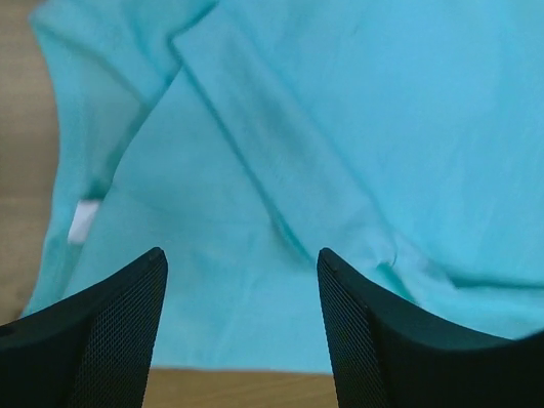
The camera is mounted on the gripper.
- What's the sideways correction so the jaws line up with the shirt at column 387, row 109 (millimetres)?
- 83 millimeters to the right
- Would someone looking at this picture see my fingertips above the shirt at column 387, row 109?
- no
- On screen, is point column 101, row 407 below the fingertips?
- yes
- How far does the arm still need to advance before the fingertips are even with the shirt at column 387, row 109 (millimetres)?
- around 113 millimeters
